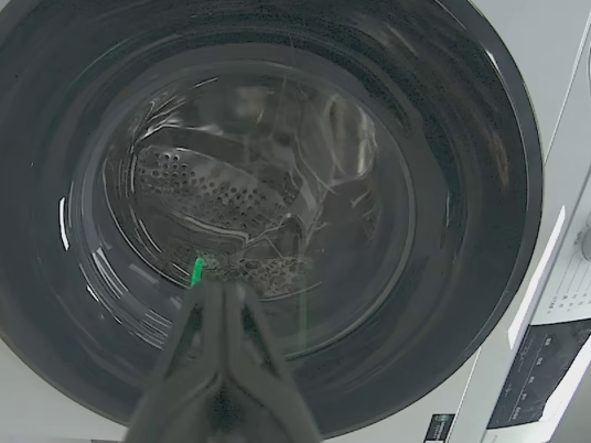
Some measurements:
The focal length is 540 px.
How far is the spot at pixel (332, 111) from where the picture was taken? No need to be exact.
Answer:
44 centimeters
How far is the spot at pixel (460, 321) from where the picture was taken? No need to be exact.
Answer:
50 centimeters
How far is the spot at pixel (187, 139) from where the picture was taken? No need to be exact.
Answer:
47 centimeters
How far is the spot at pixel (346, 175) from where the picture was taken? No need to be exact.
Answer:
48 centimeters
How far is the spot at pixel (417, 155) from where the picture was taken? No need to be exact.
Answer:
44 centimeters
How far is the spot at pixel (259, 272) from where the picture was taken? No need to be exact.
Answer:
54 centimeters
